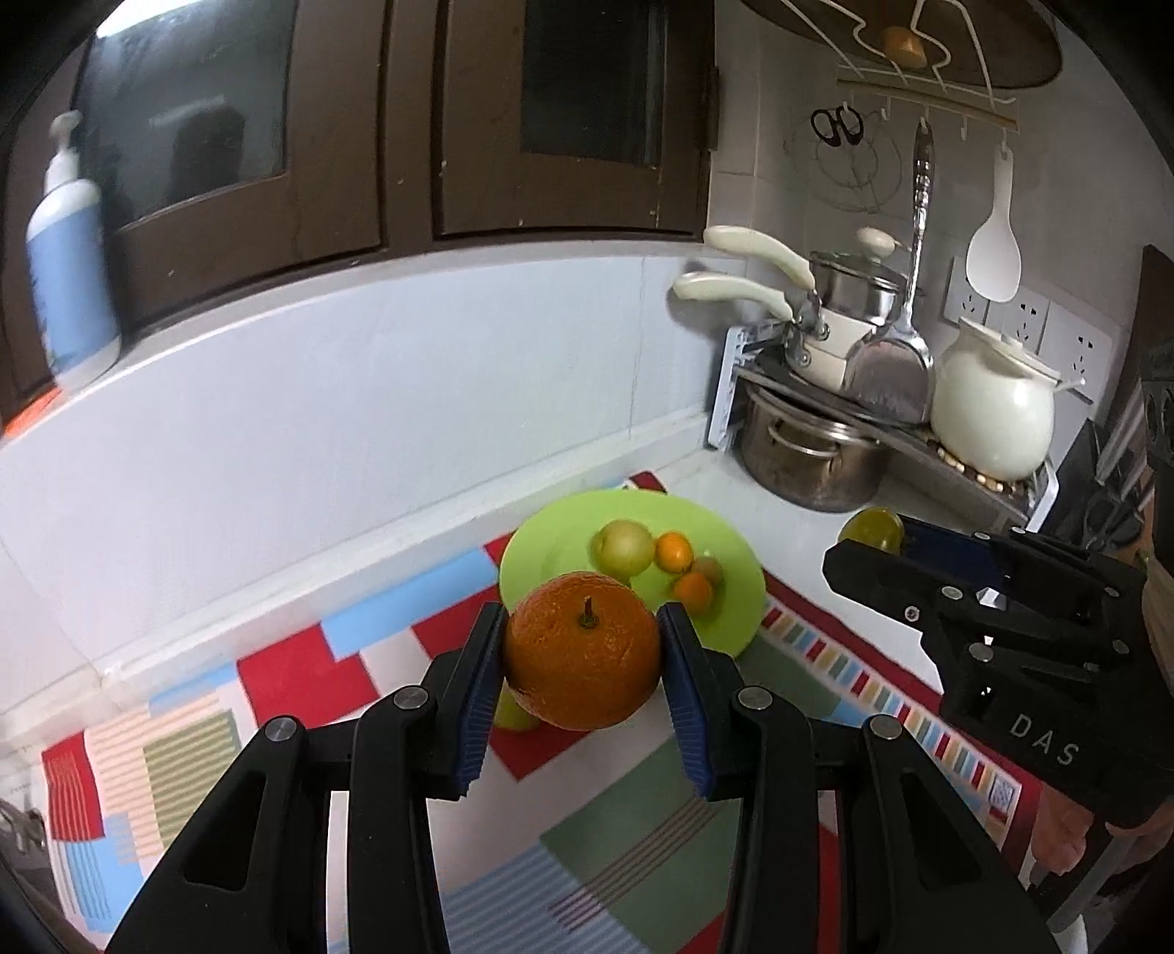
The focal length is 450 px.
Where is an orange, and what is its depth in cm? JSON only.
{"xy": [580, 654], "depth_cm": 9.5}
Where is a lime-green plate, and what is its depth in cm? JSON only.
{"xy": [552, 544], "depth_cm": 39.8}
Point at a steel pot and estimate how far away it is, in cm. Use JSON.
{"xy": [817, 461], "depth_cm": 43.3}
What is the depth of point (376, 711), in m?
0.071
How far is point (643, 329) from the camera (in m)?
0.423
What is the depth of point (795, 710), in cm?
7.1
